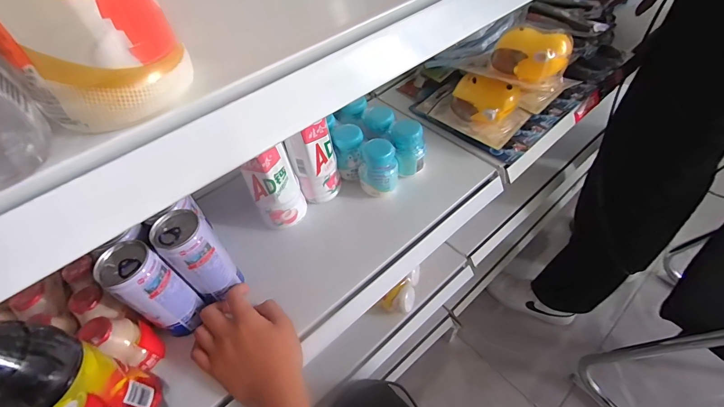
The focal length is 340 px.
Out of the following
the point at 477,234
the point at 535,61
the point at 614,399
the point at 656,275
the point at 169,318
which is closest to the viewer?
the point at 169,318

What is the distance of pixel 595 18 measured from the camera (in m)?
0.626

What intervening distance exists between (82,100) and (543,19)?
2.383ft

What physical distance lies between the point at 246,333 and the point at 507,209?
0.681 metres

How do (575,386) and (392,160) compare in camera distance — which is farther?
(575,386)

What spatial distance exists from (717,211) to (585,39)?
717 mm

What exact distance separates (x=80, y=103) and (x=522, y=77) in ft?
1.637

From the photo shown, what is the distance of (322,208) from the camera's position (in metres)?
0.503

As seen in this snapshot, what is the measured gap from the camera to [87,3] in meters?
0.121

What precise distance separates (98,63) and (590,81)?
29.22 inches

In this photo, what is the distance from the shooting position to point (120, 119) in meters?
0.150

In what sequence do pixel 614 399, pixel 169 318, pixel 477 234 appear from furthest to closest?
pixel 614 399
pixel 477 234
pixel 169 318

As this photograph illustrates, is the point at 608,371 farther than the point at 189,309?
Yes

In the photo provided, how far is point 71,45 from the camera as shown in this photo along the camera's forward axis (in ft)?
0.411

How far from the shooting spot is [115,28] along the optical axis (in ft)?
0.428

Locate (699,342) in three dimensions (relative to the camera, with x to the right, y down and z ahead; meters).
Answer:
(0.620, 0.255, 0.624)

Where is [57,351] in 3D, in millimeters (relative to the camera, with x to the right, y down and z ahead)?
(-223, 108, 249)

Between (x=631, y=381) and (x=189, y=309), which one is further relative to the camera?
(x=631, y=381)

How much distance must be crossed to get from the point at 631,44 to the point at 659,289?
32.60 inches

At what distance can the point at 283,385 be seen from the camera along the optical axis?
34.3 centimetres

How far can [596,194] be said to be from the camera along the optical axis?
0.724m

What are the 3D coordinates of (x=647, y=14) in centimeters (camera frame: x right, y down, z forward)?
(55.9, -37.0, 66.7)

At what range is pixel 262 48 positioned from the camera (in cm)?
55.0
